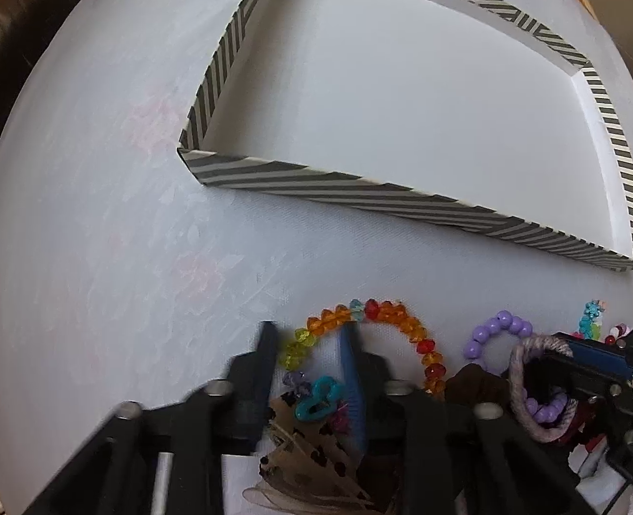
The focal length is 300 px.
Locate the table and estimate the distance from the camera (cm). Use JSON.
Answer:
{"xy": [123, 238], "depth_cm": 12.8}

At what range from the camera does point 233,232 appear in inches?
5.28

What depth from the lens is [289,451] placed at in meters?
0.095

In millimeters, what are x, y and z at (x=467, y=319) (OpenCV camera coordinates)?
(76, 32, 138)

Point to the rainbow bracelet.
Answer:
(408, 322)

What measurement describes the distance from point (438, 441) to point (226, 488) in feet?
0.370

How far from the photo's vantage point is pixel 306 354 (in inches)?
5.02

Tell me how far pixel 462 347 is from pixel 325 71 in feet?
0.560

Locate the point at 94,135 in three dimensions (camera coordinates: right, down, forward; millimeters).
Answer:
(-134, -74, 135)

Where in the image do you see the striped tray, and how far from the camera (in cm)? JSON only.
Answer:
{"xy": [339, 184], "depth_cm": 11.4}

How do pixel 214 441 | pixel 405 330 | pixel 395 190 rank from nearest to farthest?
pixel 214 441, pixel 395 190, pixel 405 330

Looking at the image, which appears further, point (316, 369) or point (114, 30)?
point (114, 30)

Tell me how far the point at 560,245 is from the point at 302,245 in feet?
0.479

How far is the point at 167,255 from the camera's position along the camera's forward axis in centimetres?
12.9

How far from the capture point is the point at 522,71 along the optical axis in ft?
0.606

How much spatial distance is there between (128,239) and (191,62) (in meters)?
0.119

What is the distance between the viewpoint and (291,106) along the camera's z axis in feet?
0.484

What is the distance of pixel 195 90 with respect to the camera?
14.7cm

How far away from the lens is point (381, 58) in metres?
0.163

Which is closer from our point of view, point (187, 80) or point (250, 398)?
point (250, 398)
